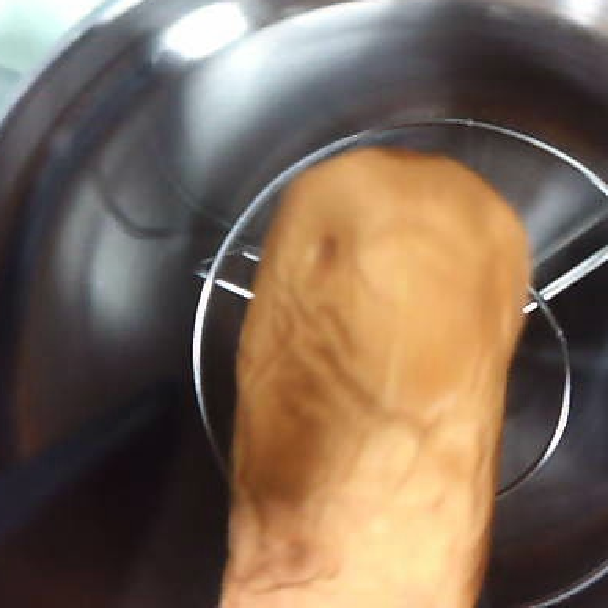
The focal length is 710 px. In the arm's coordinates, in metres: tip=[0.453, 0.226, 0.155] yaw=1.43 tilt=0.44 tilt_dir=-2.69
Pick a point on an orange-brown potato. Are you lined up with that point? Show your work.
Orange-brown potato: pixel (374, 371)
Spot straight below the gripper: (400, 399)
Offset right in the picture ≈ 0.000 m
Offset up in the picture ≈ 0.008 m
Picture right, in the arm's axes = (cos(yaw), sin(yaw)) = (cos(1.43), sin(1.43)) = (0.140, 0.990)
Picture up, in the arm's axes = (-sin(yaw), cos(yaw)) = (-0.990, 0.140)
Move = offset right × picture right + offset up × picture up = 0.000 × (0.140, 0.990) + 0.008 × (-0.990, 0.140) = (-0.008, 0.001) m
Goal = tip + move = (0.453, 0.226) + (-0.008, 0.001) = (0.445, 0.227) m
Length of the move = √((-0.008)² + 0.001²) = 0.008 m
Lined up (within 0.02 m)? 0.008 < 0.02, so yes
